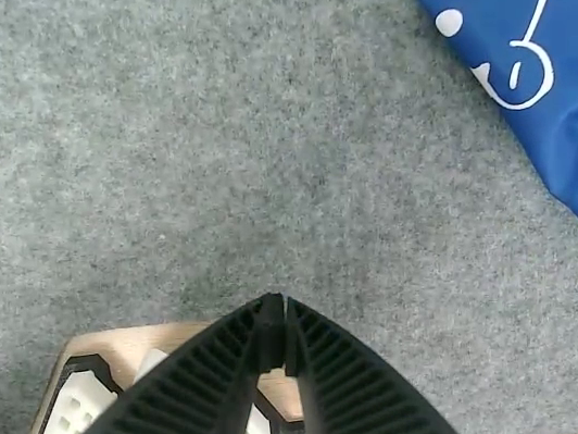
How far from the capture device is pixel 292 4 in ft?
0.66

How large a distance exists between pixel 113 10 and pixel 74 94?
0.04m

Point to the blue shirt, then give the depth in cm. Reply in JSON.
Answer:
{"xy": [567, 87], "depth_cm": 19.5}

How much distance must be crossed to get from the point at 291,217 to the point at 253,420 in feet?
0.33

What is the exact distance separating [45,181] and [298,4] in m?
0.13

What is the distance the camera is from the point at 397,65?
0.681 ft

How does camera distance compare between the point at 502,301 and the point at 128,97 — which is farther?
the point at 502,301

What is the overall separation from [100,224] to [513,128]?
0.601 feet

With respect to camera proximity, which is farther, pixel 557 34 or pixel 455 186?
pixel 455 186

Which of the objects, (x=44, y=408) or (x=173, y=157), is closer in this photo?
(x=173, y=157)

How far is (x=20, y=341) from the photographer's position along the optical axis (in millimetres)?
231

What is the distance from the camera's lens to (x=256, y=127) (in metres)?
0.21

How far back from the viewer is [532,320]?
0.789ft

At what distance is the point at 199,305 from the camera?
0.23 meters

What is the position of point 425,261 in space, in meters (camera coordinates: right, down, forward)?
(0.065, 0.021, 0.229)

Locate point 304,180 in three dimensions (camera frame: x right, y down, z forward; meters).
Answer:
(0.007, -0.016, 0.218)

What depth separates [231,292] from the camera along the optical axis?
0.23 m

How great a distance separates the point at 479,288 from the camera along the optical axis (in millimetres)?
234
